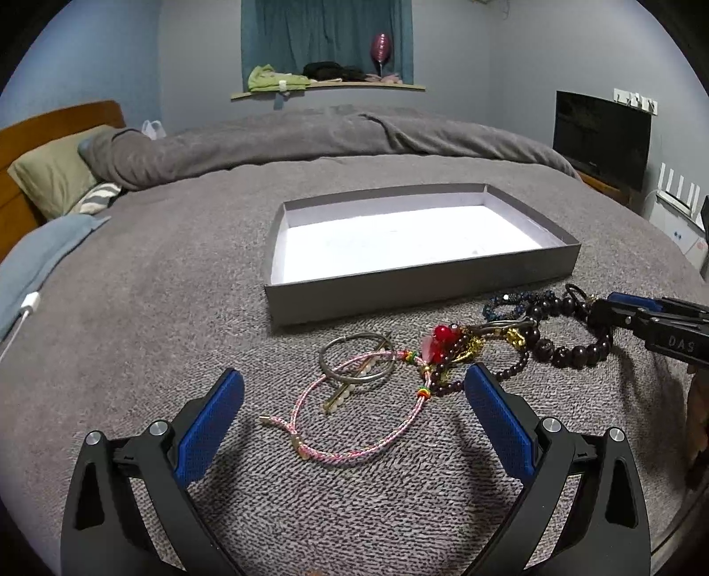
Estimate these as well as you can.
Q: Between the empty grey box at [417, 297] and the folded grey duvet at [310, 138], how far is it, in centimetres? Number only.
A: 67.5
Q: When you look at this photo, can you tell me which of the two, the empty grey box at [417, 297] or the folded grey duvet at [310, 138], is positioned farther away from the camera that took it?
A: folded grey duvet
Q: How far from the camera would you say the spot at pixel [541, 117] is, in centimetres? Number only.
A: 127.4
Q: Estimate depth: the red bead charm at [441, 335]. (Unit: centimetres) Number only.
A: 15.5
